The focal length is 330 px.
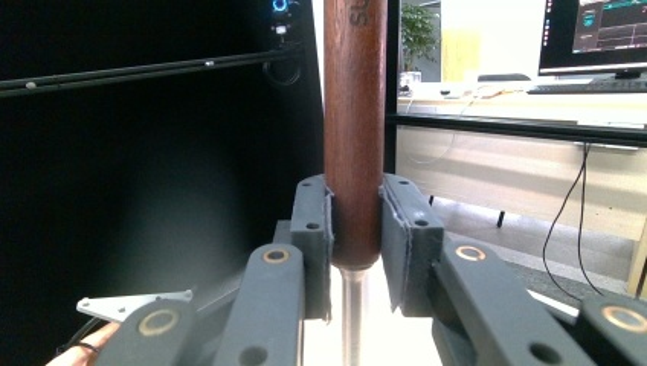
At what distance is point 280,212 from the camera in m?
1.730

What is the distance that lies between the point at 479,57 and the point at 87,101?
11.087 feet

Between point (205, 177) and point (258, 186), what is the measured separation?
0.908ft

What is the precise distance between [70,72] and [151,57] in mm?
255

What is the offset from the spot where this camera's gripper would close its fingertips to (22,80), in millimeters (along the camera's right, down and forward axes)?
(-892, -308, 856)

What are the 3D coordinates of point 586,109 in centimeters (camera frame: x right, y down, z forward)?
(88.9, -24.8, 110.9)

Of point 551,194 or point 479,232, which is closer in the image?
point 551,194

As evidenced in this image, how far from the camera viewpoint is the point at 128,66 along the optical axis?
3.766 feet

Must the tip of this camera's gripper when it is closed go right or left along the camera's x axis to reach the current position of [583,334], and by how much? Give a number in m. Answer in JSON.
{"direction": "right", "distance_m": 0.036}

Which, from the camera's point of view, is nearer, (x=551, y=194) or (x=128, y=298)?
(x=128, y=298)

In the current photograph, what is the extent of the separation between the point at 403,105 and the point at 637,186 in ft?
3.046

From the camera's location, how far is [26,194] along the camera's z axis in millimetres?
1026

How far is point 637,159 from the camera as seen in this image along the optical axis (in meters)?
1.100

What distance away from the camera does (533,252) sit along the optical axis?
1578 millimetres

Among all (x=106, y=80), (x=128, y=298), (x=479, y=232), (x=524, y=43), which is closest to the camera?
(x=128, y=298)

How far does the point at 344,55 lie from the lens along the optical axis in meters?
0.086

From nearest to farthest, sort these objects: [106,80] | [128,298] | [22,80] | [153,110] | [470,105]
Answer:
[128,298] < [22,80] < [106,80] < [153,110] < [470,105]

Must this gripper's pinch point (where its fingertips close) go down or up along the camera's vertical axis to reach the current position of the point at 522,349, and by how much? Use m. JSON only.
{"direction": "down", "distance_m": 0.018}

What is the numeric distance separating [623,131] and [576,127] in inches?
3.93

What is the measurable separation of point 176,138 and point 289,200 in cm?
66.7

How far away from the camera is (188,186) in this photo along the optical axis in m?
1.368

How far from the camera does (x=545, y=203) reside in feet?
4.398

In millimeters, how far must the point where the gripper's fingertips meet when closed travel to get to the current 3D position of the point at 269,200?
1579

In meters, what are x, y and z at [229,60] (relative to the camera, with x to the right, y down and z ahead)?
(-0.387, -0.508, 1.372)

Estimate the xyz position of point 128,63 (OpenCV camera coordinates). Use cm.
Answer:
(-67.5, -41.5, 114.6)

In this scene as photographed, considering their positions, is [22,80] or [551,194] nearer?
[22,80]

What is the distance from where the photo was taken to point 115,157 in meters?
1.166
